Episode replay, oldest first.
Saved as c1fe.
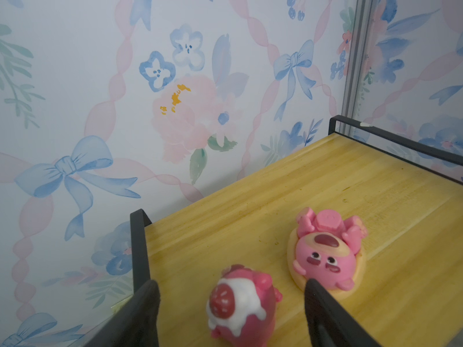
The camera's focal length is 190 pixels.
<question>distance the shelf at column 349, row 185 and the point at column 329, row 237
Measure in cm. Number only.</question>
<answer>10.5</answer>
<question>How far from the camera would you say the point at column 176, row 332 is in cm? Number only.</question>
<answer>13.8</answer>
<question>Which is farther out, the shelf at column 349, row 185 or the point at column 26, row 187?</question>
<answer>point at column 26, row 187</answer>
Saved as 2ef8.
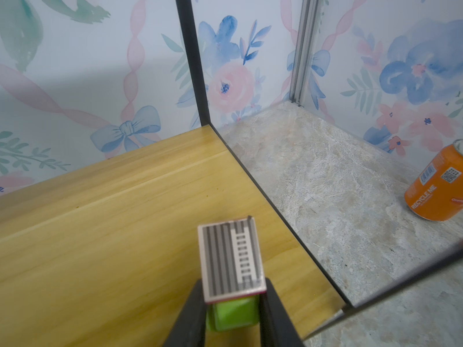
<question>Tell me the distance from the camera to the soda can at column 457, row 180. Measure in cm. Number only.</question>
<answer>26.0</answer>
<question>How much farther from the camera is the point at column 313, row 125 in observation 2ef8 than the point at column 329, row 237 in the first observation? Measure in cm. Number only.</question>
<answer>38.8</answer>
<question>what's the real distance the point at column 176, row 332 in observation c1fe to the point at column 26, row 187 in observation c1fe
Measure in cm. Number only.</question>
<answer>36.9</answer>
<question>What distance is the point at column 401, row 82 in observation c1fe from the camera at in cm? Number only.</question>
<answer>55.9</answer>
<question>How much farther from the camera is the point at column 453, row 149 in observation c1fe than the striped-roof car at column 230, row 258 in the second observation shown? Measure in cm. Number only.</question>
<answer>45.0</answer>
